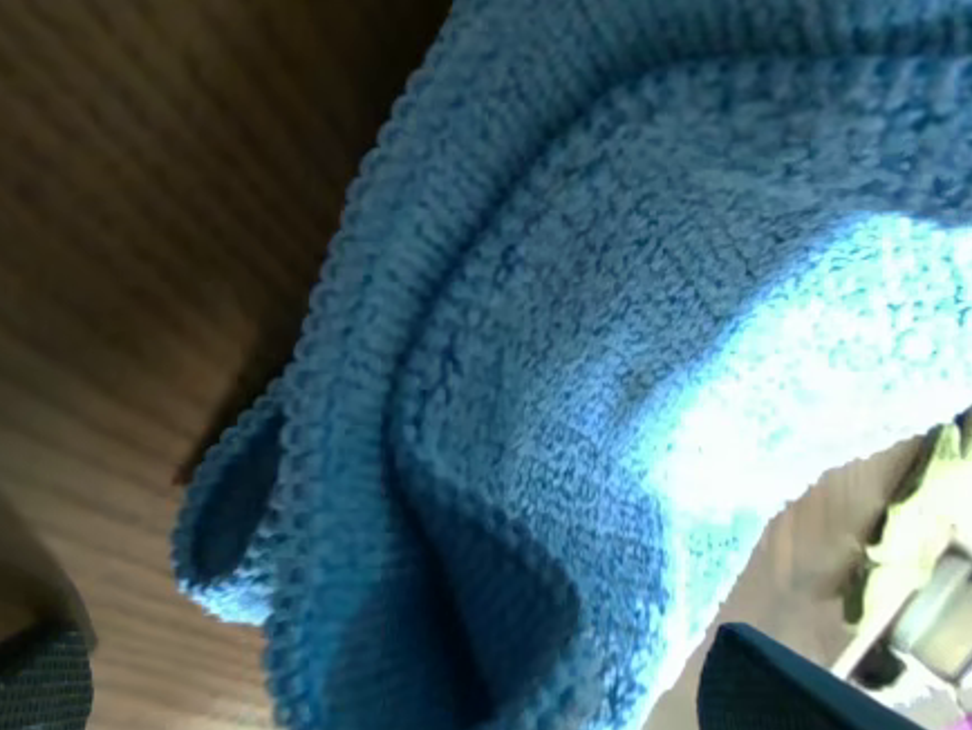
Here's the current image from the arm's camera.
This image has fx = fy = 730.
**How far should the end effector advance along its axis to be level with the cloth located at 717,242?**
approximately 2 centimeters

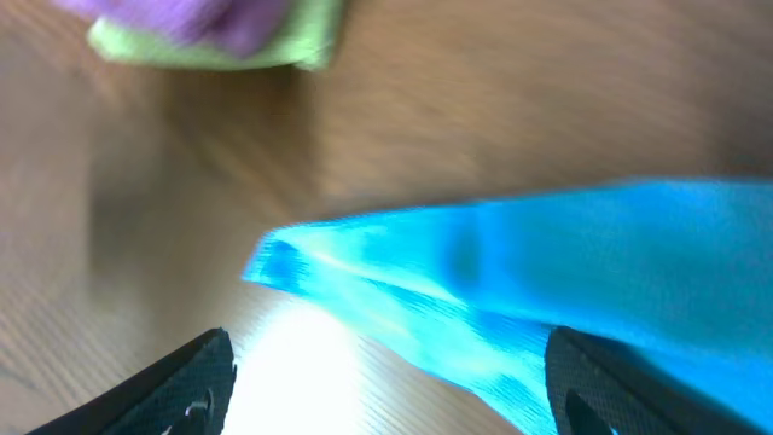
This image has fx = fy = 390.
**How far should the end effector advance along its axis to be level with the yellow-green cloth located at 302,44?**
approximately 18 centimeters

